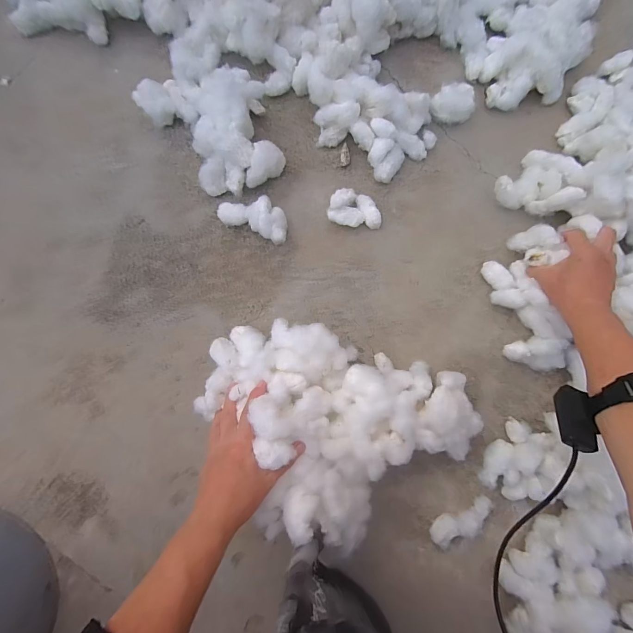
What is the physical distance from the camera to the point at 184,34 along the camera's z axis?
53.4cm

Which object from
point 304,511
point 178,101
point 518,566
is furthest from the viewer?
point 178,101

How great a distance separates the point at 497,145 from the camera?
0.526 metres

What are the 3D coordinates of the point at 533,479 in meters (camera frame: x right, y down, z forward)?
(0.299, 0.225, 0.450)

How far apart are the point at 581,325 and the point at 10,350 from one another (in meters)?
0.801

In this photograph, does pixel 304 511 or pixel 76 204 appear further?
pixel 76 204

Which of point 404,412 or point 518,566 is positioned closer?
point 404,412

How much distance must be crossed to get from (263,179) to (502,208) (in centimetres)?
37.6

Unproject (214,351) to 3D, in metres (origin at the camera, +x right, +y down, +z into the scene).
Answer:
(-0.147, 0.051, 0.469)

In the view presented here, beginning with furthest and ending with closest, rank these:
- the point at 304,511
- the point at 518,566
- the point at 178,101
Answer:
the point at 178,101
the point at 518,566
the point at 304,511

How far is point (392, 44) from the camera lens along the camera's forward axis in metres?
0.542

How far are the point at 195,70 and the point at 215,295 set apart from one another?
1.154 feet

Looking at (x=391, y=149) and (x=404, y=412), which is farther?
(x=391, y=149)

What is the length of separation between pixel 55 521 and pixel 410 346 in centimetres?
58.9

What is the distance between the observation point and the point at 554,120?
0.523m

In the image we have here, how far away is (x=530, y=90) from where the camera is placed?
0.512 m

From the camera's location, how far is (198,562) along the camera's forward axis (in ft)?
0.963

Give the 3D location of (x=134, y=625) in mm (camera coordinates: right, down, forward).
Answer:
(-139, 237, 250)

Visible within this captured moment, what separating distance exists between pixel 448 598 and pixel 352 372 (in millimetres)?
380

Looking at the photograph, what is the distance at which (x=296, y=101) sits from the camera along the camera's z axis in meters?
0.537

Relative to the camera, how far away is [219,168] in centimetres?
50.1

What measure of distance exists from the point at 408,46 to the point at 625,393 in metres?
0.588

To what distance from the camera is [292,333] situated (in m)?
0.443
